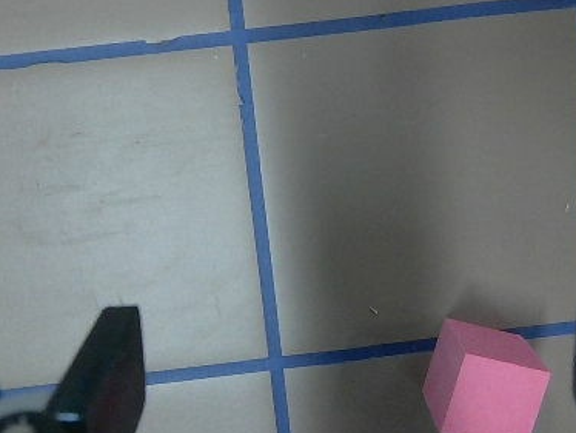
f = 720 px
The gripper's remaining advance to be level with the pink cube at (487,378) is 0.286 m.
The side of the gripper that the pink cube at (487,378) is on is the right.
